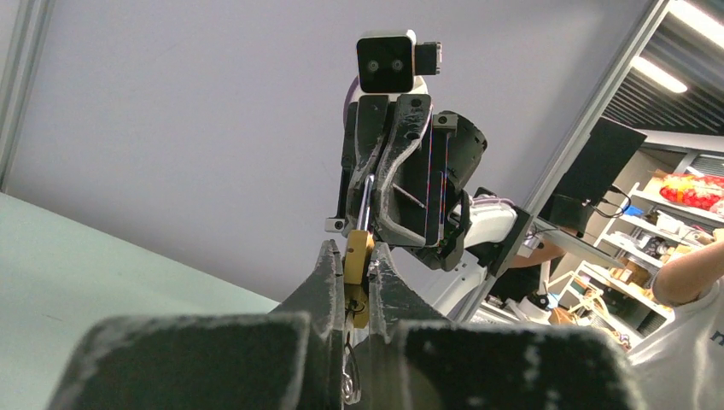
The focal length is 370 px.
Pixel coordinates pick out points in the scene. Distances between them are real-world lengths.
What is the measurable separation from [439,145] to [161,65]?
2.156 feet

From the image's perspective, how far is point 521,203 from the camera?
0.818m

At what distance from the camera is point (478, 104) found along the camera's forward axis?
0.748m

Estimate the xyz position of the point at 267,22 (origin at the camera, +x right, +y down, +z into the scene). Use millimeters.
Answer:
(-182, -343, 685)

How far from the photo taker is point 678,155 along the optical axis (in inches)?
158.57

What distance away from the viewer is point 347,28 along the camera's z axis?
0.695 meters

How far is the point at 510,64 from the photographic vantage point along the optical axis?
0.729 meters

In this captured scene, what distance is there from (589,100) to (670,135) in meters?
4.615

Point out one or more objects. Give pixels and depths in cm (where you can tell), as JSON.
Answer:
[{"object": "small brass lock", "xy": [358, 260], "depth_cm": 12.1}, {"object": "key", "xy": [364, 201], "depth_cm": 16.5}, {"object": "thin wire ring", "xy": [348, 383]}]

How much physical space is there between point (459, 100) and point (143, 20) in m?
0.621

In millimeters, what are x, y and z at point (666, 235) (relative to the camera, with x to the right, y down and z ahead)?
(3009, 299, 3625)

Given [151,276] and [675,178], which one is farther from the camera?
[675,178]

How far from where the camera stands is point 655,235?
12.524ft

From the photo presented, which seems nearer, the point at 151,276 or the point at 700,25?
the point at 151,276

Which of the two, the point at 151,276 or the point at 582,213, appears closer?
the point at 151,276

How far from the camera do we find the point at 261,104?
724 millimetres

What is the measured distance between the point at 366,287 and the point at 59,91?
86.0 centimetres

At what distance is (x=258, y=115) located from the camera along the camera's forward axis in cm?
72.9
